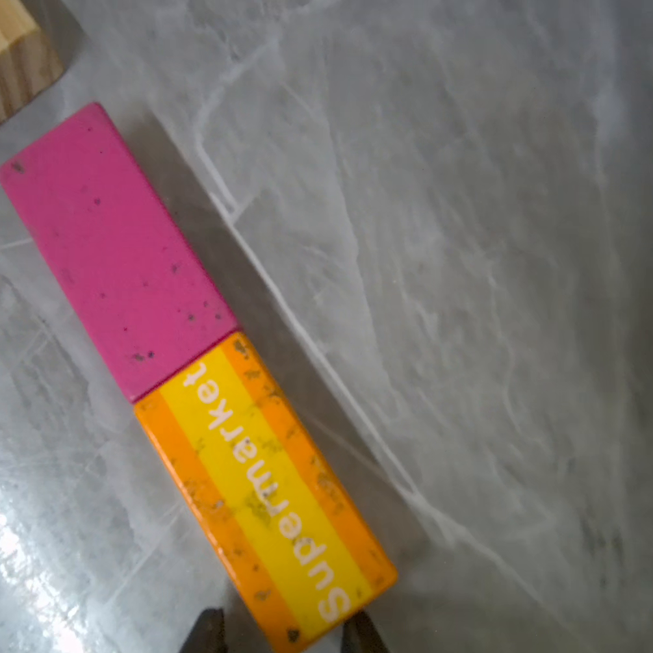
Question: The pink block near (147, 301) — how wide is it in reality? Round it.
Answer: Roughly 3 cm.

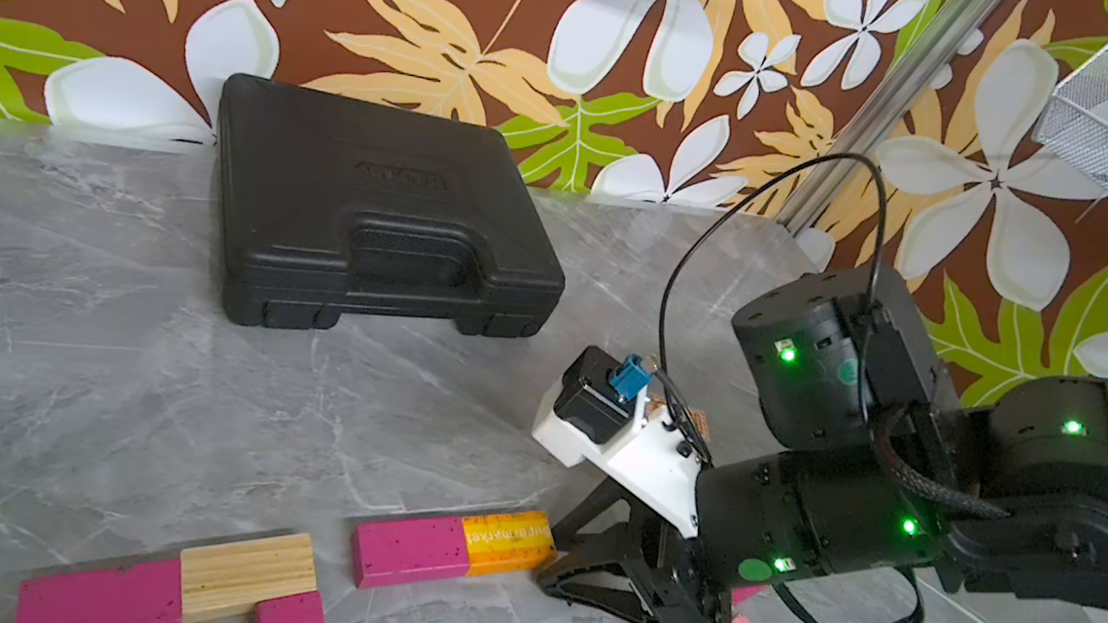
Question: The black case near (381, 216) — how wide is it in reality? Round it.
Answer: Roughly 23 cm.

